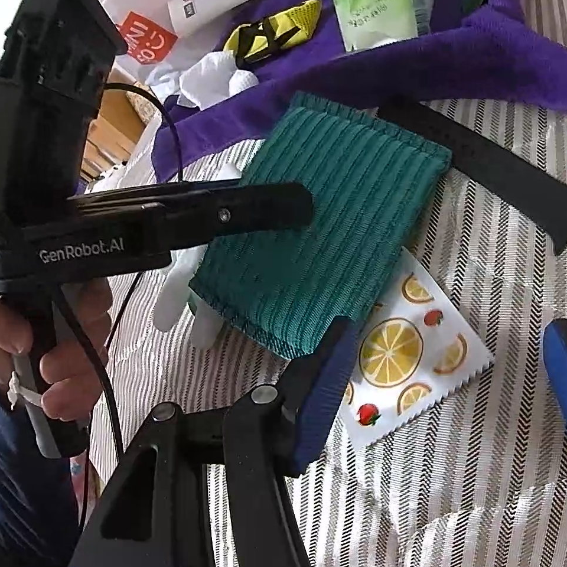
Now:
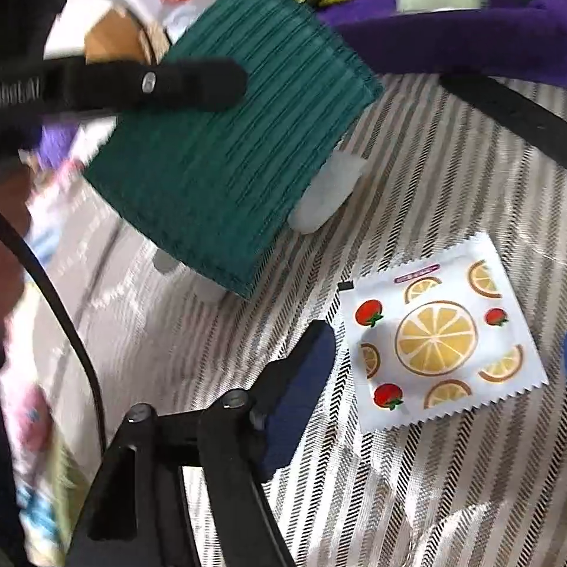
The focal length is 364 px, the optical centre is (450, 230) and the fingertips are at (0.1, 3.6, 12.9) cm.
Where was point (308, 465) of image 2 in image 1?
[307, 483]
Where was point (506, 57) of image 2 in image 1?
[444, 81]
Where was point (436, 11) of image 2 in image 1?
[376, 46]
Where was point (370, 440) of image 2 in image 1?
[354, 457]
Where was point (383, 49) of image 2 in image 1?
[334, 91]
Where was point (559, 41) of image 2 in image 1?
[493, 56]
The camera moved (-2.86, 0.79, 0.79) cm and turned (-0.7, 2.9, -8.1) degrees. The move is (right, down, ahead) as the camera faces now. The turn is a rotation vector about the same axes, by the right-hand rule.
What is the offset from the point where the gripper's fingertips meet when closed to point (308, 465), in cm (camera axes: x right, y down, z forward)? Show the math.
Match in image 1: (307, 483)
Lens distortion: too large to triangulate
Depth by eye ≈ 11.2 cm
Right of the camera ≈ -5.5 cm
Down from the camera ≈ 9.2 cm
Offset = (right, down, depth) - fingertips = (-5.5, 9.2, 11.2) - (0.1, 3.6, 12.9) = (-5.6, 5.6, -1.7) cm
Between the fingers? no
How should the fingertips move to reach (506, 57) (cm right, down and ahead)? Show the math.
Match in image 1: (444, 81)
Lens distortion: noticeable, but triangulation still works here
Without the rotation = (444, 81) rotated by (0.7, -2.9, 8.1) degrees = (447, 75)
Shift in x = 447 - 506 = -59 px
Pixels from centre = 447 - 450 = -3 px
Depth = (focal length × move right - pixels from centre × move ahead) / shift = (364 × (-2.86) - (-3) × 0.79) / (-59) = (-1041.04 - (-2.37)) / (-59) = -1038.67 / (-59) = 17.6 cm
Right of the camera ≈ 3.0 cm
Down from the camera ≈ -9.2 cm
Offset = (right, down, depth) - fingertips = (3.0, -9.2, 17.6) - (0.1, 3.6, 12.9) = (2.9, -12.8, 4.7) cm
Between the fingers? no
